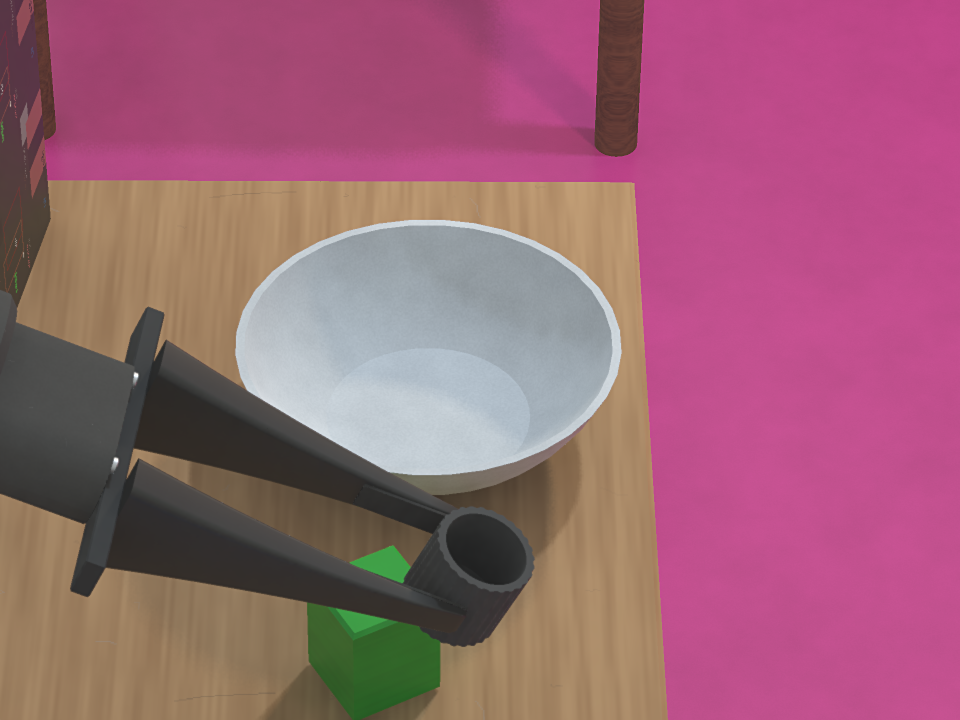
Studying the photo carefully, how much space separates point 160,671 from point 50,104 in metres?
1.273

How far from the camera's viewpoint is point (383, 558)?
3.999 ft

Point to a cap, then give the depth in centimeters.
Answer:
(473, 570), 113.8 centimeters

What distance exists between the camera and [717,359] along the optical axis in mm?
2328

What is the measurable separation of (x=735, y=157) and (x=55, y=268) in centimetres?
114.0

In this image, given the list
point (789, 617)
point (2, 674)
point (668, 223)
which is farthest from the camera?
point (668, 223)

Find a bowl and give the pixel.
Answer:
(433, 349)

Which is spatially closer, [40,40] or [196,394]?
[196,394]

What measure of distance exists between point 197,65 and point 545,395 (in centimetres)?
125.3

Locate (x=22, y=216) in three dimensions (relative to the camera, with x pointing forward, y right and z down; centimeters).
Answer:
(136.0, -16.3, -5.1)

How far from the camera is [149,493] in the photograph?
1068mm

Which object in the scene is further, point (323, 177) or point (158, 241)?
point (323, 177)

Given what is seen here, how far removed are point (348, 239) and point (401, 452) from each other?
0.274 feet

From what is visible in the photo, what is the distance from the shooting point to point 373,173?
8.068 feet

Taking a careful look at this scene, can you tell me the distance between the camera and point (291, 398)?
131.4 cm

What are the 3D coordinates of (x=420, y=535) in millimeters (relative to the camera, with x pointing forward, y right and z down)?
(1285, -20, 59)

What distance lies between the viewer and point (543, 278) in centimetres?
133.9

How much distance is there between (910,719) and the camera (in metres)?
2.106

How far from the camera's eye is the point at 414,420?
4.335ft
